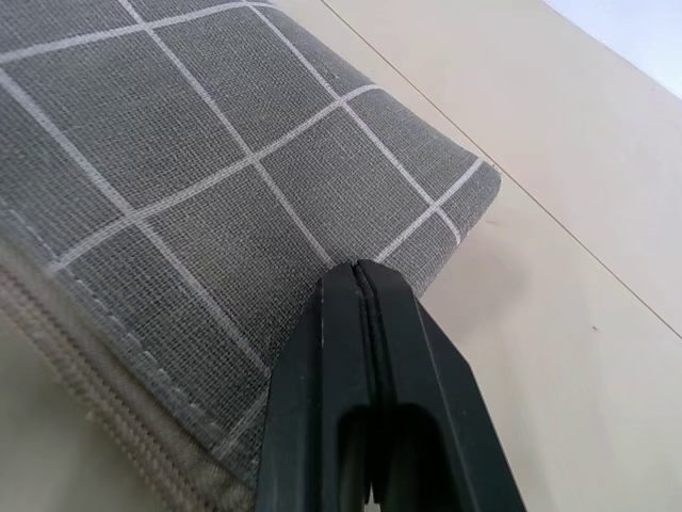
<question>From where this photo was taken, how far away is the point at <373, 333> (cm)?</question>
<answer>about 6.6 centimeters</answer>
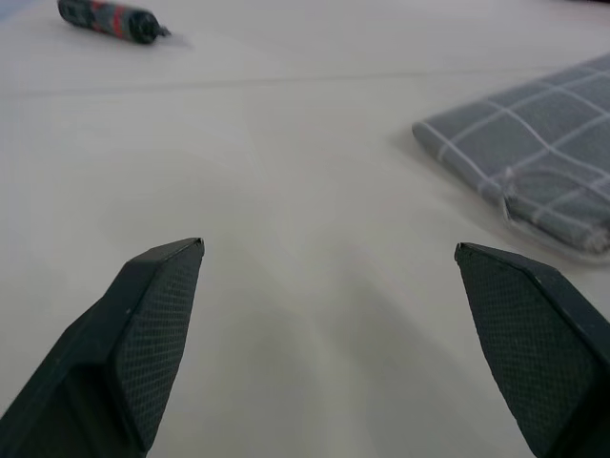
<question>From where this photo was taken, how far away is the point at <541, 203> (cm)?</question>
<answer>about 17.2 centimeters</answer>
